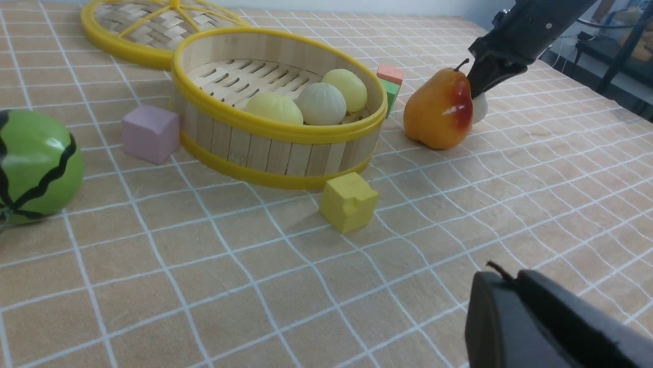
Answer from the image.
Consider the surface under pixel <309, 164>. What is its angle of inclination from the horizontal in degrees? 87 degrees
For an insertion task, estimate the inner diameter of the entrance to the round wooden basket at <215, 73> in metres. 0.22 m
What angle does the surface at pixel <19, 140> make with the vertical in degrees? 62 degrees
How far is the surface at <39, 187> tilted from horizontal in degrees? 81 degrees
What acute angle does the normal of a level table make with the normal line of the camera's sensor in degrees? 56 degrees
